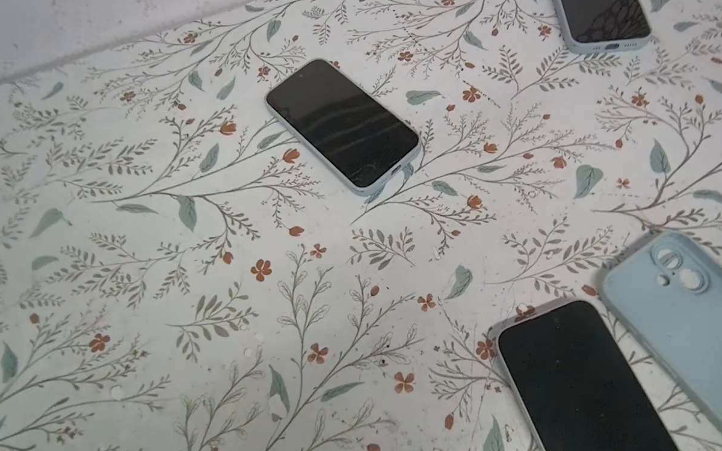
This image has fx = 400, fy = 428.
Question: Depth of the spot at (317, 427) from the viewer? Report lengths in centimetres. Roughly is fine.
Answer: 25 centimetres

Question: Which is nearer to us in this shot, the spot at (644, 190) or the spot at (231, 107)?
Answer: the spot at (644, 190)

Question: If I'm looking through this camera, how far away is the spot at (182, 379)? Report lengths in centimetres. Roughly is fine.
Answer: 29 centimetres

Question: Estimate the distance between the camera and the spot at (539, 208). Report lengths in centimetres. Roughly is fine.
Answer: 31 centimetres

